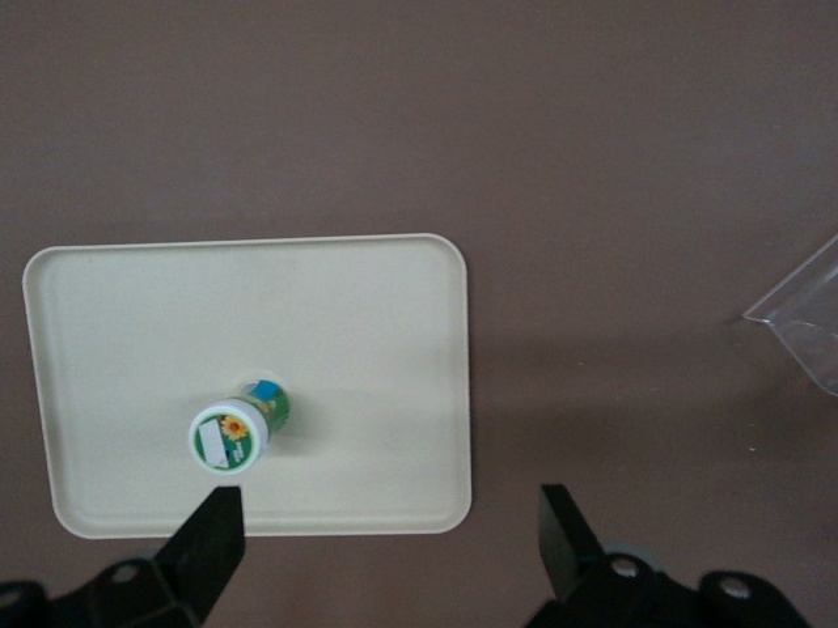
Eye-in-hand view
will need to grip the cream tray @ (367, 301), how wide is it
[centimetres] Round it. 27 centimetres
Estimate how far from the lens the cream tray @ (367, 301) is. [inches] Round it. 17 inches
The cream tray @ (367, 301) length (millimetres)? 389 millimetres
